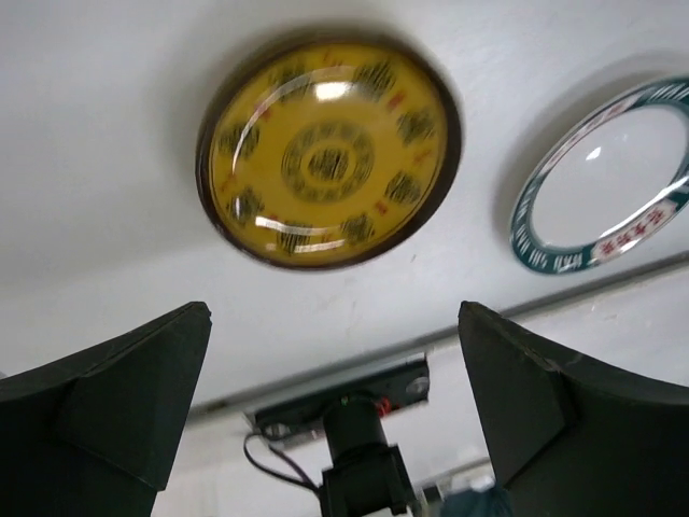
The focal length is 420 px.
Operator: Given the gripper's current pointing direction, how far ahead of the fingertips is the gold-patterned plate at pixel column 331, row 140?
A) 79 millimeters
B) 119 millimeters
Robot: B
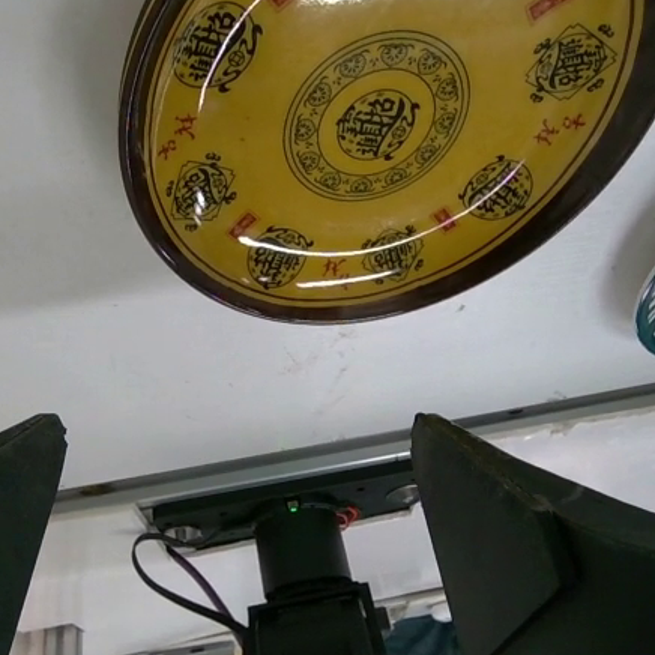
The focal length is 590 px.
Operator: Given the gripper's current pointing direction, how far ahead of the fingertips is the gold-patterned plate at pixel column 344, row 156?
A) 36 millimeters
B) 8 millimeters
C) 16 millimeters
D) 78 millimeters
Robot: D
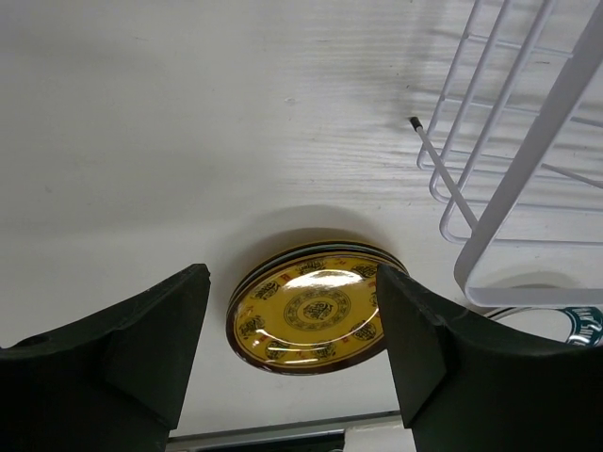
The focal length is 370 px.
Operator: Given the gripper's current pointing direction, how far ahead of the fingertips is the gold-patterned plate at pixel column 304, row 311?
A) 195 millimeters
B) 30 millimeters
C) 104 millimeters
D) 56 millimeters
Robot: D
